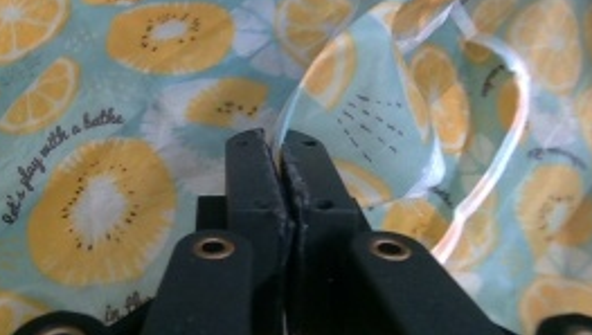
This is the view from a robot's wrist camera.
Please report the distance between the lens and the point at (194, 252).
Depth: 0.070 m.
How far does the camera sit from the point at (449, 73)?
Around 0.246 m.
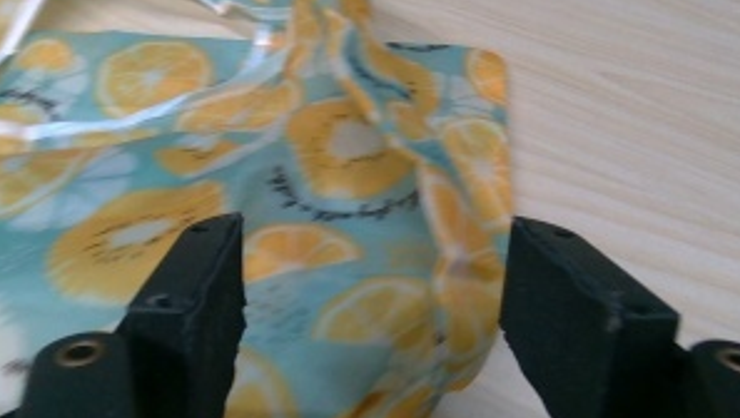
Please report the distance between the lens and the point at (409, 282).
Depth: 0.185 m.
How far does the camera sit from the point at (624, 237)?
Around 0.218 m.
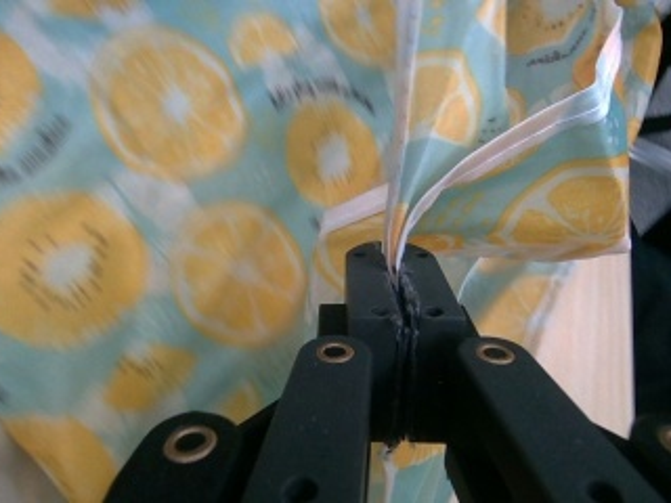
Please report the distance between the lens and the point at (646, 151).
Depth: 1.232 m.
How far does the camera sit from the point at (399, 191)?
Around 0.111 m.
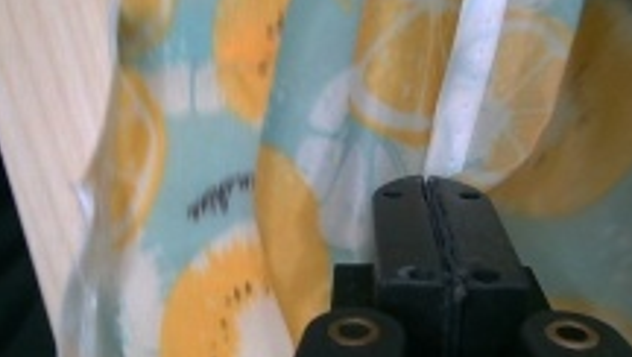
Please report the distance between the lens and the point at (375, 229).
Depth: 0.088 m.
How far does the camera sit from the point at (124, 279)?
Around 0.142 m.
